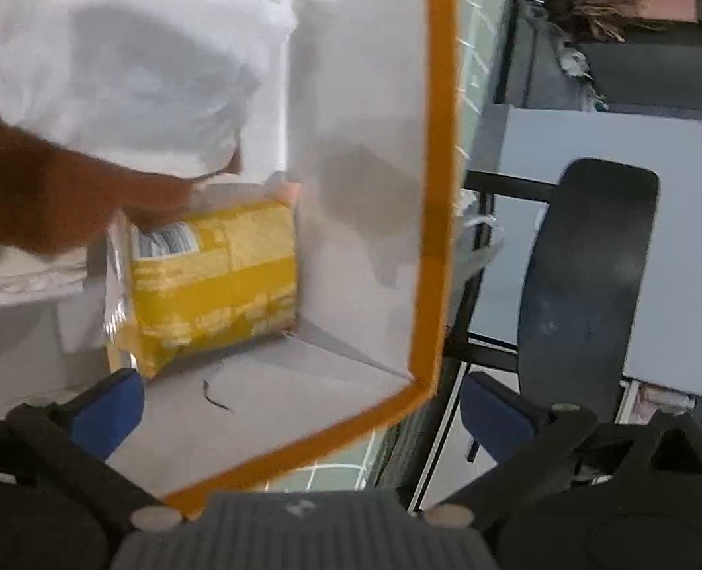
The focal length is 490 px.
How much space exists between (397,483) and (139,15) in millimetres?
2054

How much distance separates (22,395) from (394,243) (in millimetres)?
193

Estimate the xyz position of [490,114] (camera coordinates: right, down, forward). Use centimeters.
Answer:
(57.3, -67.6, 185.9)

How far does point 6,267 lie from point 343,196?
0.546ft

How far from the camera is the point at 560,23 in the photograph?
221.4cm

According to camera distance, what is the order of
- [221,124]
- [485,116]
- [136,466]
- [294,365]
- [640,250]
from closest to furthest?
[136,466] → [221,124] → [294,365] → [640,250] → [485,116]

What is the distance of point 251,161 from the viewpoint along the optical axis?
264 mm

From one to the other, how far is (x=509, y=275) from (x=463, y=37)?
1471 millimetres

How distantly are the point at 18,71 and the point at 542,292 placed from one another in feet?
2.476

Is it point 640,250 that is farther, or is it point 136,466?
point 640,250

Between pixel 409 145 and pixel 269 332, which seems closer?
pixel 409 145

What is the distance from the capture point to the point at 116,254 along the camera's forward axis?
18.6cm

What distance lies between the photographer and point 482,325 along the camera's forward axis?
1834 millimetres

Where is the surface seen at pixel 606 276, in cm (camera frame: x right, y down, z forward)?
(39.2, -0.9, 68.7)

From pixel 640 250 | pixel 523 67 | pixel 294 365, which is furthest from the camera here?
pixel 523 67

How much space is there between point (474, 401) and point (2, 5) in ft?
0.567

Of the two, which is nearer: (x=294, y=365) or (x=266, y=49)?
(x=266, y=49)

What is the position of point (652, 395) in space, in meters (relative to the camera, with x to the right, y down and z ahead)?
(1.212, 0.451, 1.681)

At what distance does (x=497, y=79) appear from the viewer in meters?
1.926

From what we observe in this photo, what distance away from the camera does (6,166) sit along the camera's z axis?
13.1 centimetres

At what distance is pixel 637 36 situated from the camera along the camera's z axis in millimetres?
2127

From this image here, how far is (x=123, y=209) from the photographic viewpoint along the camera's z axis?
7.07 inches

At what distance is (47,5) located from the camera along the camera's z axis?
0.108 meters
